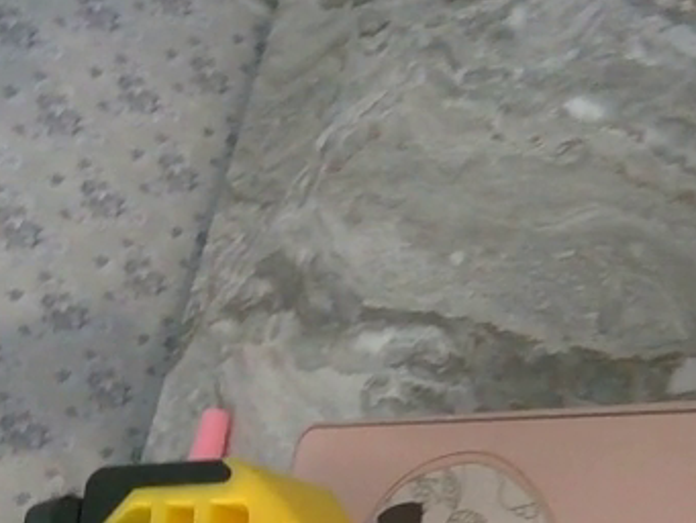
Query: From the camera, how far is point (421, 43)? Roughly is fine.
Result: Around 60 cm.
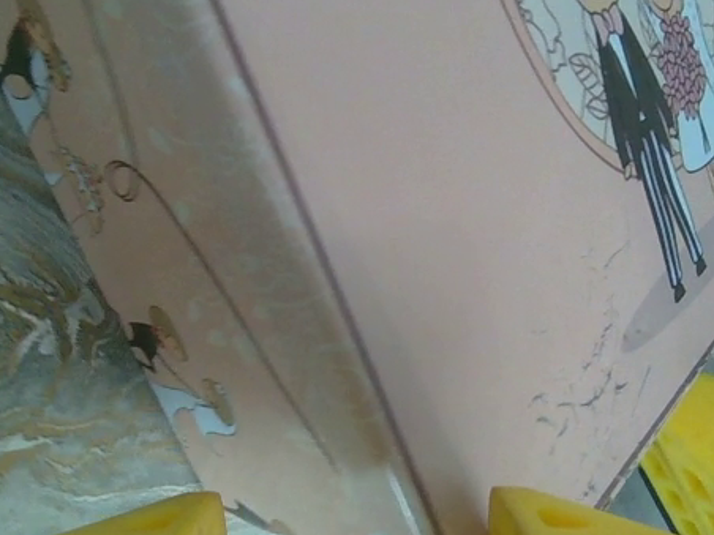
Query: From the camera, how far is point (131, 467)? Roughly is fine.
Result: Around 15 cm.
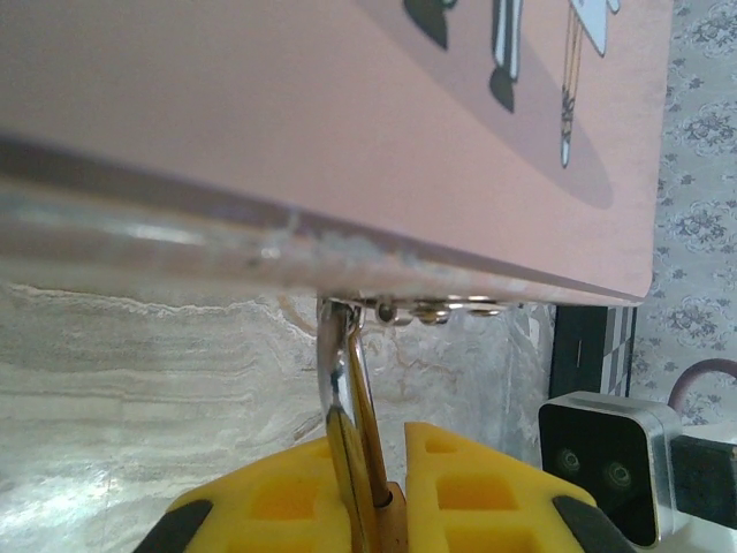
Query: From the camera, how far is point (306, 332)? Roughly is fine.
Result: Around 15 cm.
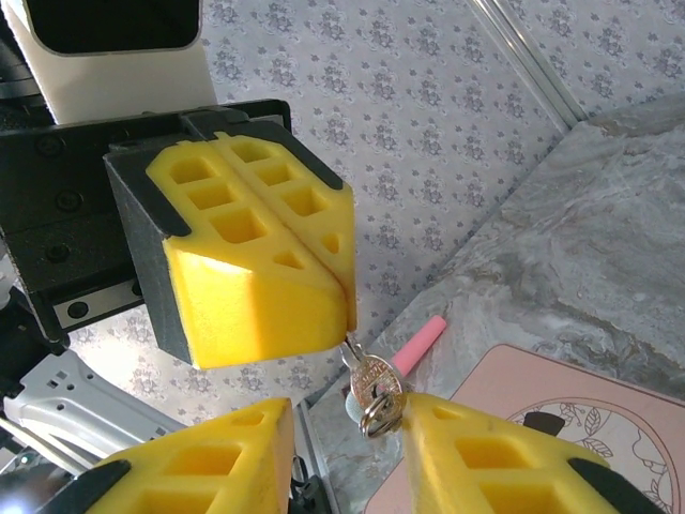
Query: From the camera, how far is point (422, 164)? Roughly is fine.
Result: Around 73 cm.
